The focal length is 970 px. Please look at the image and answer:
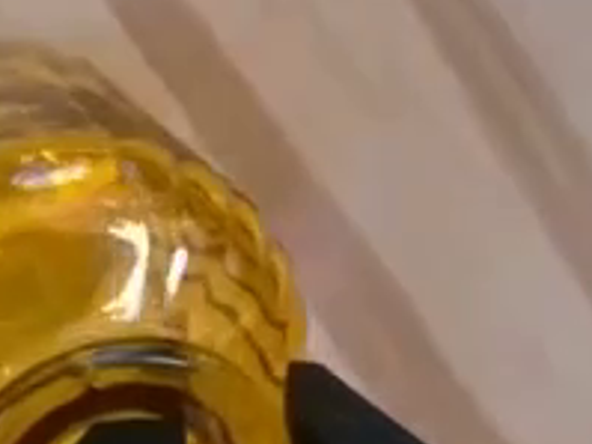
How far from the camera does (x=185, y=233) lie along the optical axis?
10.2 cm

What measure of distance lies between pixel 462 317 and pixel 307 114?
47mm

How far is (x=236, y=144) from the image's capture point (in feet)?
0.578

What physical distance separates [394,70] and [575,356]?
6.3cm

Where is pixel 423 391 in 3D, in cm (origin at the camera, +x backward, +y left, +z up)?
(-19.0, -2.3, -3.2)

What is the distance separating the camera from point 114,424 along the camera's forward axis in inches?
3.40

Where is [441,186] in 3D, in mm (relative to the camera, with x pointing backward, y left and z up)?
(-178, -25, 6)

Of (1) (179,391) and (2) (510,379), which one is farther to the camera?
(2) (510,379)

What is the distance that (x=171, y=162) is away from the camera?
0.108 metres

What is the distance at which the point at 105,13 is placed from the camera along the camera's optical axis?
0.170m

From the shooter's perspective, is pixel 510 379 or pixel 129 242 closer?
pixel 129 242

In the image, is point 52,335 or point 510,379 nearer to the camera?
point 52,335

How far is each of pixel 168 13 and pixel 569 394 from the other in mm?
102

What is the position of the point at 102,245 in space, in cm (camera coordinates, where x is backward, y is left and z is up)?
(-9.8, 2.0, -0.2)

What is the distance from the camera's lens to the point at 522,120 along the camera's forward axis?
174mm

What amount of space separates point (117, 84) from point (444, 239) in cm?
6.5

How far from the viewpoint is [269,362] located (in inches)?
4.04

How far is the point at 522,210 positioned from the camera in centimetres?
17.9

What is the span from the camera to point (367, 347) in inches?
7.37

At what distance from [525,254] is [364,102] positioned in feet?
0.131
